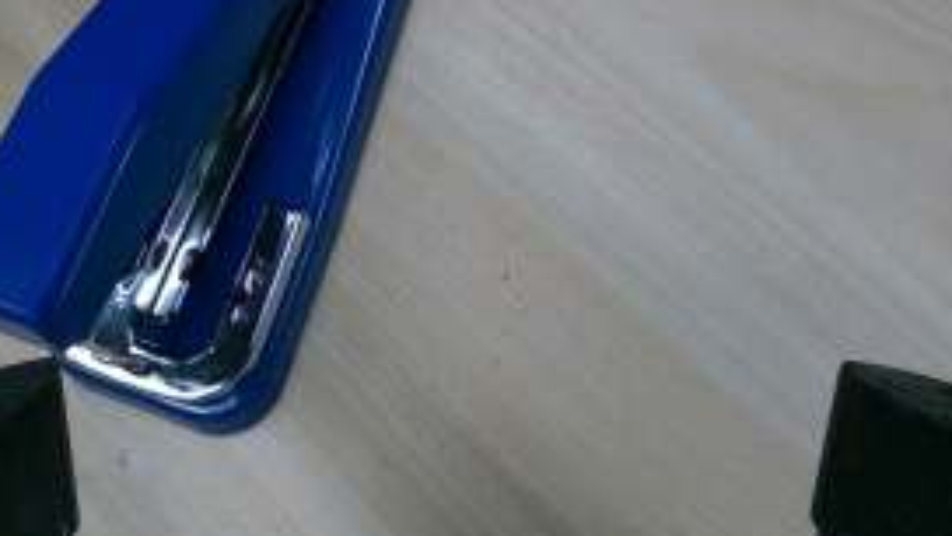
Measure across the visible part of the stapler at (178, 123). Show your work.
True size: about 6.7 cm
Edges: (38, 71), (346, 186)
Size in the image = sqrt((346 - 38)^2 + (186 - 71)^2) = 329 px
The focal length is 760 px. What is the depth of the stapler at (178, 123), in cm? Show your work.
Depth = focal length * true size / size in the image = 760 * 6.7 / 329 = 15.5 cm
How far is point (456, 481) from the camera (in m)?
0.16
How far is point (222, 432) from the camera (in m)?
0.17
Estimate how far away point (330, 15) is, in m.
0.18
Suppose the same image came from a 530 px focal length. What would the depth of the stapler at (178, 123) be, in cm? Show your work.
Depth = focal length * true size / size in the image = 530 * 6.7 / 329 = 10.8 cm
